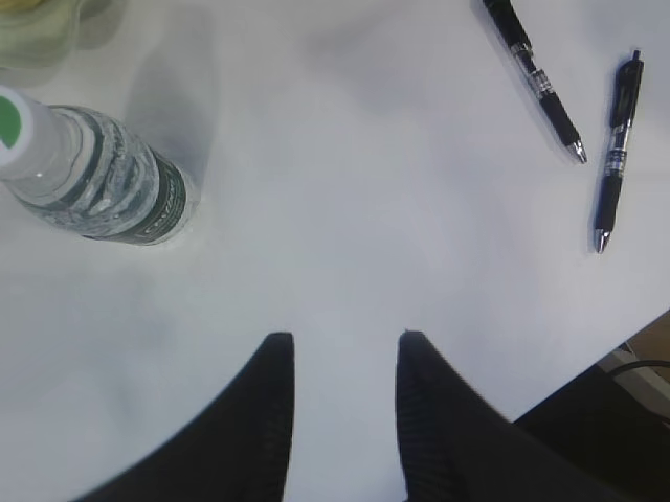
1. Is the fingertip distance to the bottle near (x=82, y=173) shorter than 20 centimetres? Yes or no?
yes
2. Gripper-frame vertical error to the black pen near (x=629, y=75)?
4.4 centimetres up
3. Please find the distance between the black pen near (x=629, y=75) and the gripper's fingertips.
35.2 centimetres
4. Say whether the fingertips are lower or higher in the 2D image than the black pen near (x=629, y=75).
lower
